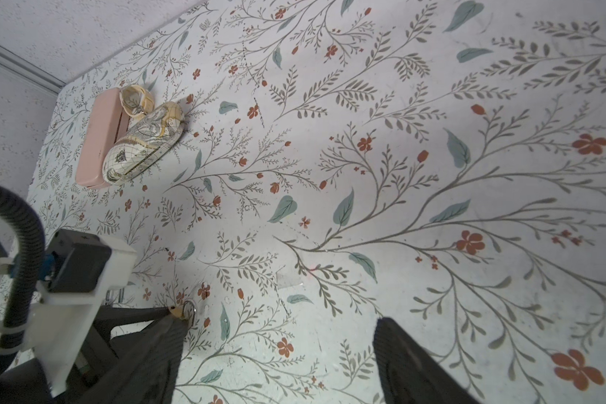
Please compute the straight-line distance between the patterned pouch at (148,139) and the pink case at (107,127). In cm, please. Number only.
13.4
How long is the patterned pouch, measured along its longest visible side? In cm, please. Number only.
15.1
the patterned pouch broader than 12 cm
no
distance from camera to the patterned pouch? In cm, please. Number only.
32.5
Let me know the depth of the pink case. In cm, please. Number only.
39.9
